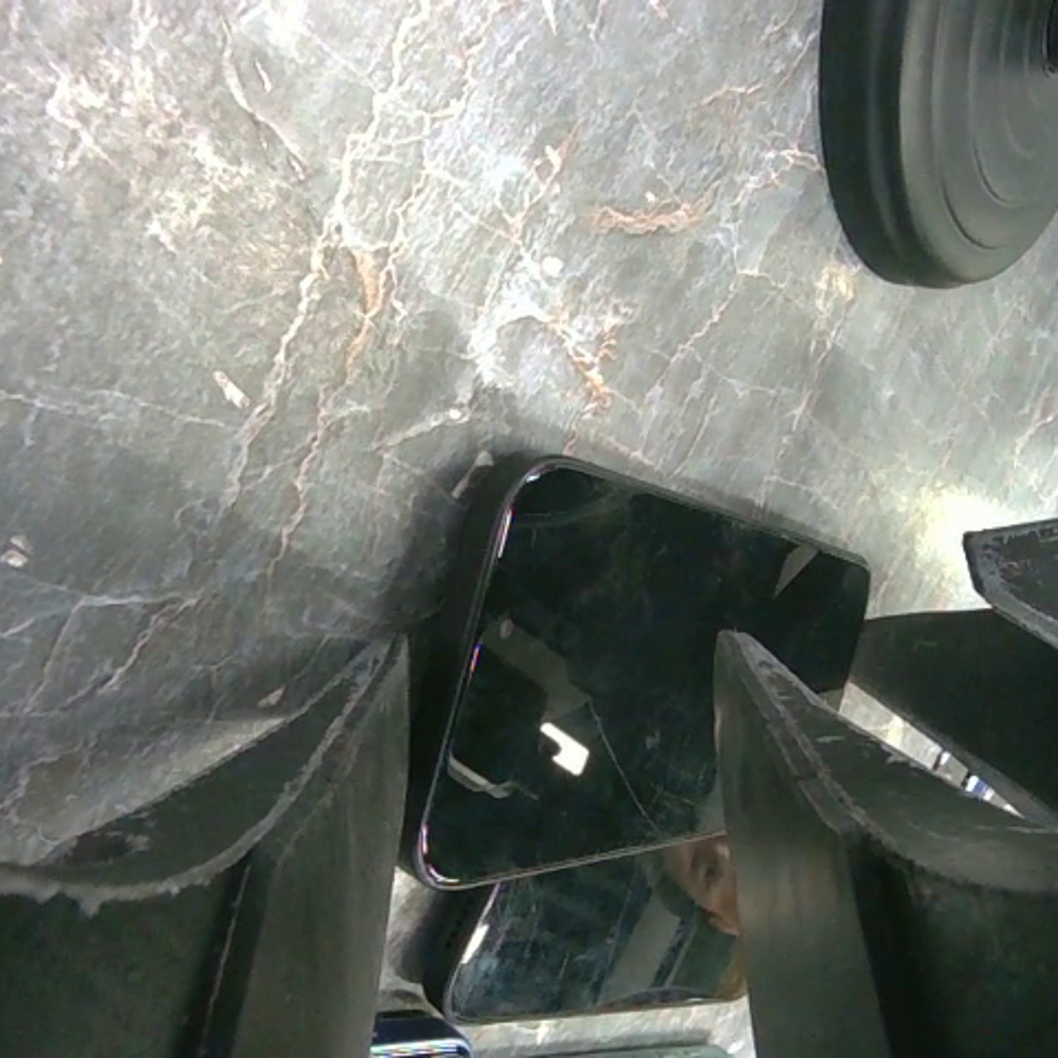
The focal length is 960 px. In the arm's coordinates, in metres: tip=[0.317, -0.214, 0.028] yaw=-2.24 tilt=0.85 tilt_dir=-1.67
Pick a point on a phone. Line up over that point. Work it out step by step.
Phone: pixel (607, 571)
Where the gripper would land: (527, 620)
Gap right in the image ~ 0.017 m
Gap up in the image ~ 0.002 m
Image right, in the arm's axes = (cos(yaw), sin(yaw)) = (cos(-2.24), sin(-2.24)) = (-0.620, -0.784)
Image up, in the arm's axes = (-sin(yaw), cos(yaw)) = (0.784, -0.620)
Move = gap right * image right + gap up * image up = 0.017 * (-0.620, -0.784) + 0.002 * (0.784, -0.620) = (-0.009, -0.015) m
Goal = tip + move = (0.317, -0.214) + (-0.009, -0.015) = (0.308, -0.229) m
Distance to move = sqrt((-0.009)**2 + (-0.015)**2) = 0.017 m
Lined up before the move (within 0.02 m)? 0.017 < 0.02, so yes
